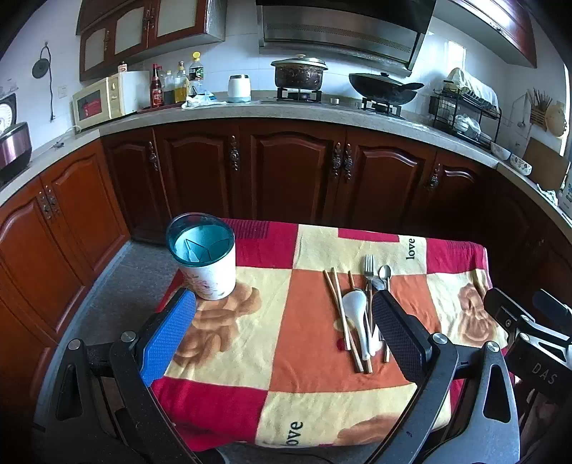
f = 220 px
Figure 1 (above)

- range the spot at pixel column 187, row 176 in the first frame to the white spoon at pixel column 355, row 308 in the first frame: 0.867 m
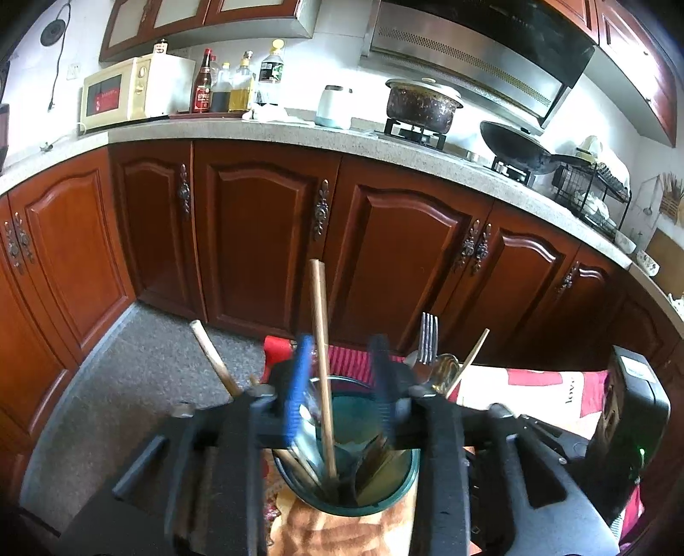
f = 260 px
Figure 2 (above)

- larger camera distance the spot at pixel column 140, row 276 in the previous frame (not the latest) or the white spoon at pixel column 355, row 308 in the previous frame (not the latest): the spot at pixel column 140, row 276 in the previous frame (not the latest)
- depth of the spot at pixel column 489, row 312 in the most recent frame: 0.764 m
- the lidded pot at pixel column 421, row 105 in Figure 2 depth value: 0.601 m
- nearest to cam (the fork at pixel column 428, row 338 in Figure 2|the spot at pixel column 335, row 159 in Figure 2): the fork at pixel column 428, row 338 in Figure 2
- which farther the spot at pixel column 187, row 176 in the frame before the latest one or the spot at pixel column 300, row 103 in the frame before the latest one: the spot at pixel column 187, row 176 in the frame before the latest one
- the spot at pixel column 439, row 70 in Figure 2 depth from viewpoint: 0.760 m
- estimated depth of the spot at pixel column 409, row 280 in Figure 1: 0.458 m
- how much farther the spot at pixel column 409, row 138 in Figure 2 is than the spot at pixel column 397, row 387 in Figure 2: 0.664 m
